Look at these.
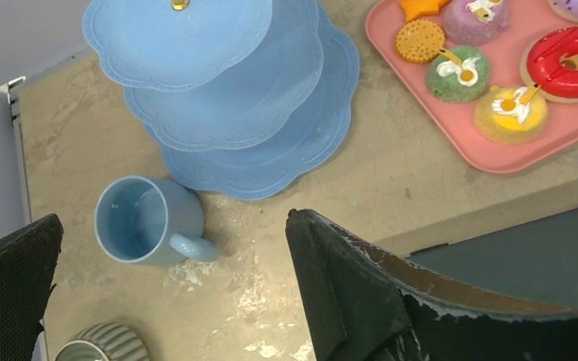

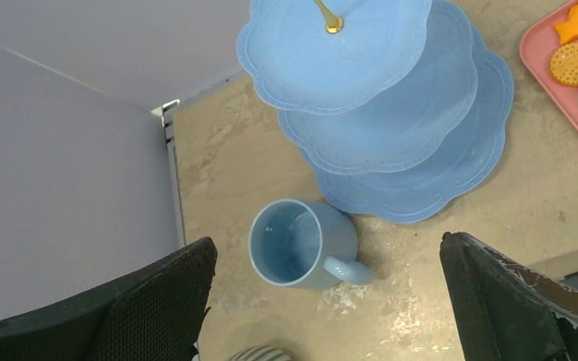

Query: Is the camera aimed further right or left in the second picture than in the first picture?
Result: Left
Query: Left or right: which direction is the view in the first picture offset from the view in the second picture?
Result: Right
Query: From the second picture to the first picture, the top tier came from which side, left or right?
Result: Right
